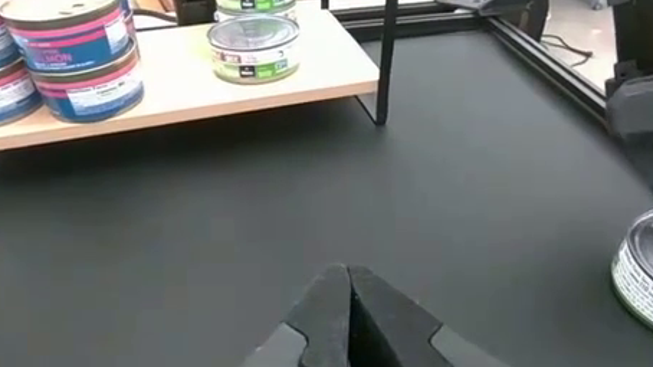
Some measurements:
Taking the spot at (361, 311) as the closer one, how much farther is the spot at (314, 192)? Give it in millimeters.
Depth difference is 289 millimeters.
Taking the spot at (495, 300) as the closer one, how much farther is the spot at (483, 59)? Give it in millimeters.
Depth difference is 265 millimeters.
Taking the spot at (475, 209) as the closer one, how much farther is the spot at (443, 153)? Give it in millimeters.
Depth difference is 58 millimeters.
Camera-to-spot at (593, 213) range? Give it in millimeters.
About 348 millimeters from the camera.
